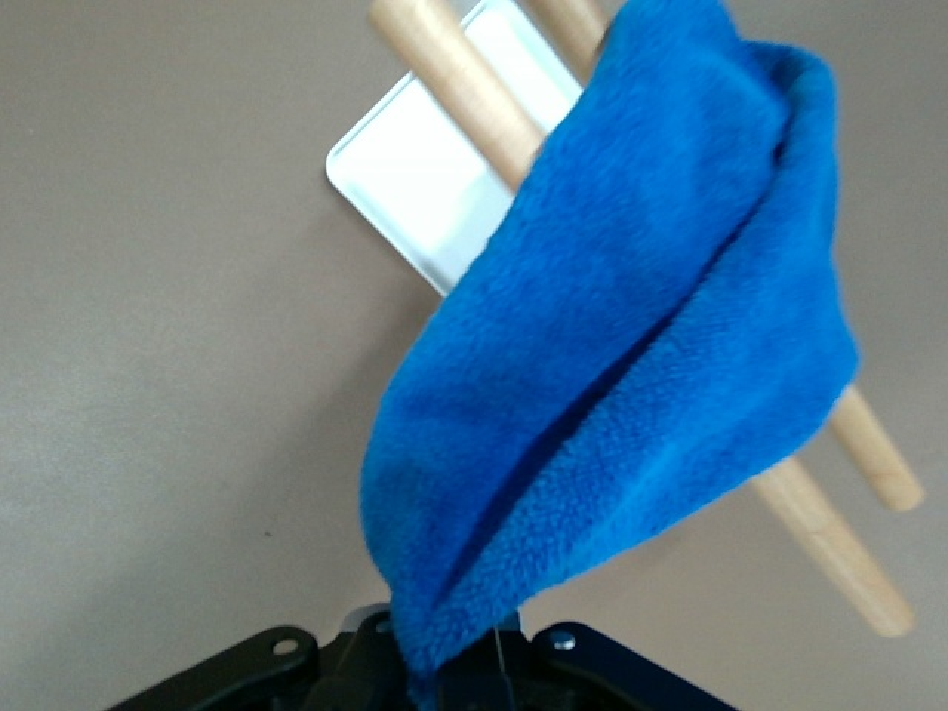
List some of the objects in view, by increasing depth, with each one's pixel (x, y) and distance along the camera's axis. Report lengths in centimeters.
1. wooden rod: [428, 36], 11.6 cm
2. wooden rod: [788, 489], 16.3 cm
3. wooden rod: [852, 421], 20.0 cm
4. white rectangular tray: [405, 165], 24.6 cm

